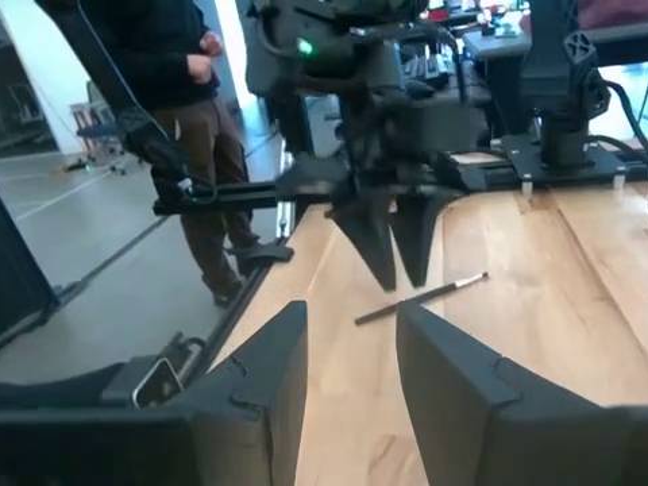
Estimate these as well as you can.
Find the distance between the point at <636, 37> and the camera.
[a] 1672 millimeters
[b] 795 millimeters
[b]

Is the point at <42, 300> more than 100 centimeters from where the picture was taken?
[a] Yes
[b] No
[a]

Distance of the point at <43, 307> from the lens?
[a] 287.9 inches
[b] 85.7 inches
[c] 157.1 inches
[b]

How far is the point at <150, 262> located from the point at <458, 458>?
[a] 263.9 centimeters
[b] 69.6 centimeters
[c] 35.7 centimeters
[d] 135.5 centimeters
[a]

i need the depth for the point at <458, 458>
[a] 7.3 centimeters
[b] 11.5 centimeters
[a]

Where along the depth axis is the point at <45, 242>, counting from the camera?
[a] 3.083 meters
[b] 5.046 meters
[a]

